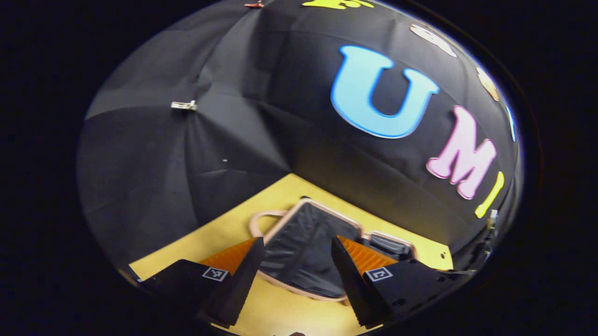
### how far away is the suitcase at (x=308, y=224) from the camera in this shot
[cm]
~40.8 centimeters

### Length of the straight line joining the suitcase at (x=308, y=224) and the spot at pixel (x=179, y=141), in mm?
~545 millimeters

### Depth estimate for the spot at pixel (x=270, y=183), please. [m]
~0.729 meters

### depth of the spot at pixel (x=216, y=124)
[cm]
~48.6 centimeters

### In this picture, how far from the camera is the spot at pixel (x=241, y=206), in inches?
~16.3 inches

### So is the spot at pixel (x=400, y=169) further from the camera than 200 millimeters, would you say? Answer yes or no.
yes

